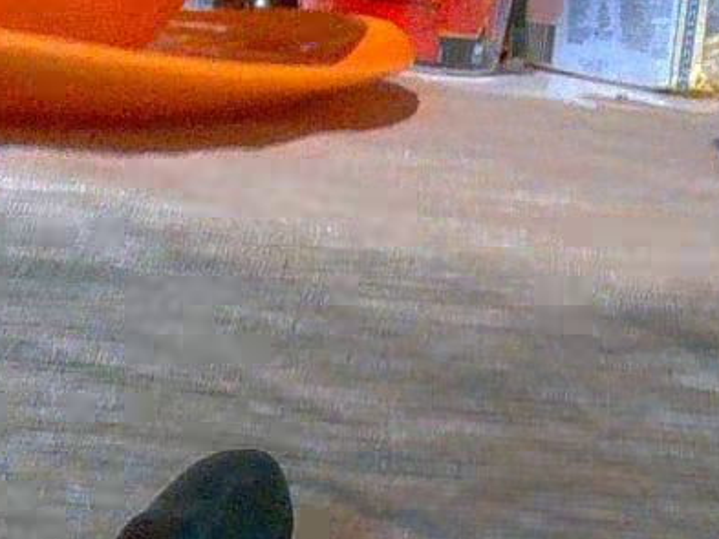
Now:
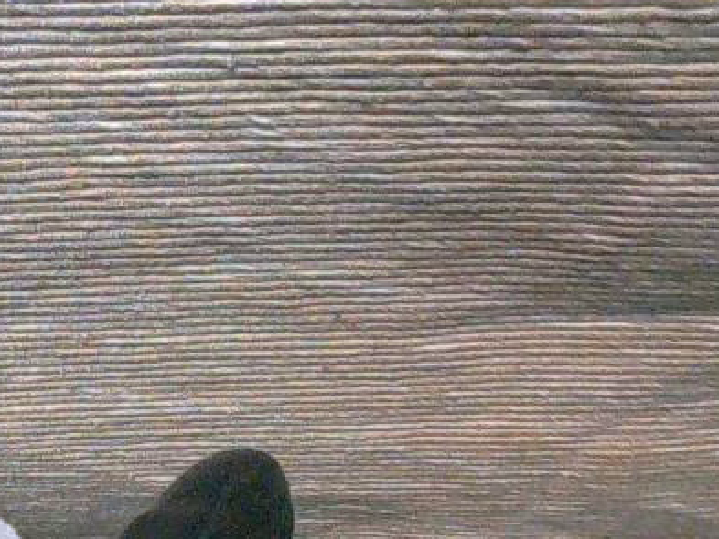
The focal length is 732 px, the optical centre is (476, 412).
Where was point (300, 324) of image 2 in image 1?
out of view
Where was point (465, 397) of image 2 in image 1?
out of view
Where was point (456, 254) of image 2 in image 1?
out of view
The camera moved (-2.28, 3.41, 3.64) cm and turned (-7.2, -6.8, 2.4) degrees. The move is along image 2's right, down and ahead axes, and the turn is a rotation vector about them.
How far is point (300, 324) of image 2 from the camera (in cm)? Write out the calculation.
In image 1: out of view, so can't triangulate
Depth by eye ≈ 10.7 cm
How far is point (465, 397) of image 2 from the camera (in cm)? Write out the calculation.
In image 1: out of view, so can't triangulate
Depth by eye ≈ 11.5 cm
